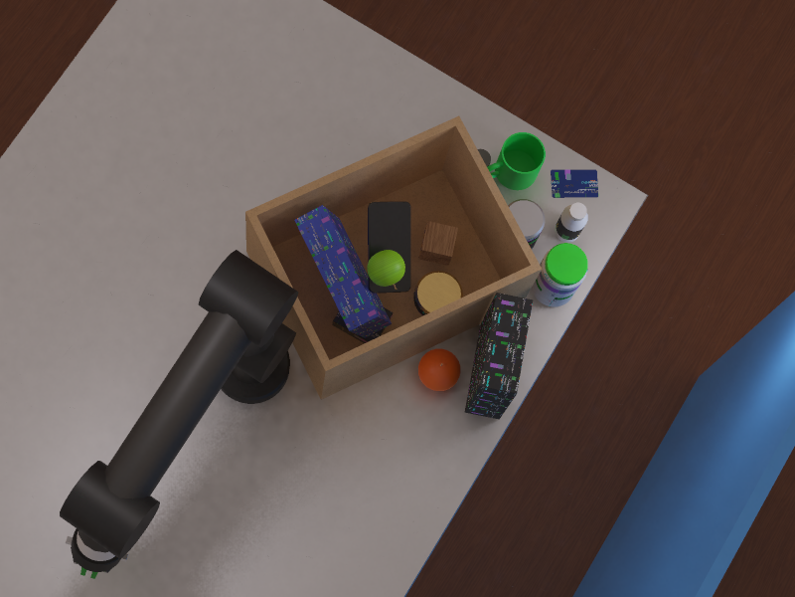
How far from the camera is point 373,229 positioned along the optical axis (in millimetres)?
2818

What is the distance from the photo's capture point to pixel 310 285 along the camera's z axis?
2.966 meters

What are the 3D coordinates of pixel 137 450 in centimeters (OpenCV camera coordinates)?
(-38.2, 22.3, 246.1)

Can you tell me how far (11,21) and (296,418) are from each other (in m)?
1.475

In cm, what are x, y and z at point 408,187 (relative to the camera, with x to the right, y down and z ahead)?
(2.1, -20.0, 303.0)

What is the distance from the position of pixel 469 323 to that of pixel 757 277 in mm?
1166

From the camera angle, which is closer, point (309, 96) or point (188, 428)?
point (188, 428)

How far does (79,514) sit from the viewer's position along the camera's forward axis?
96.94 inches

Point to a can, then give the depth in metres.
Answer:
(436, 292), 2.945 metres

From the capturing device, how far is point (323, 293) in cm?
296.4

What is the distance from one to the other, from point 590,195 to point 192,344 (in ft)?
3.009

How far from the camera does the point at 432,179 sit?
303.8 centimetres

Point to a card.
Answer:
[574, 183]

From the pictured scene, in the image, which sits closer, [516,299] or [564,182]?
[516,299]

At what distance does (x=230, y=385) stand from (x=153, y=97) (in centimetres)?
56.3

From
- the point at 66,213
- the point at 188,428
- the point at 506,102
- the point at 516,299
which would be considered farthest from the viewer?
the point at 506,102

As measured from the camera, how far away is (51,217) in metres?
2.965

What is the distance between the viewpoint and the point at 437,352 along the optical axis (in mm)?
2892

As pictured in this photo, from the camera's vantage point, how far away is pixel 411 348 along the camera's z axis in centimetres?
288.0
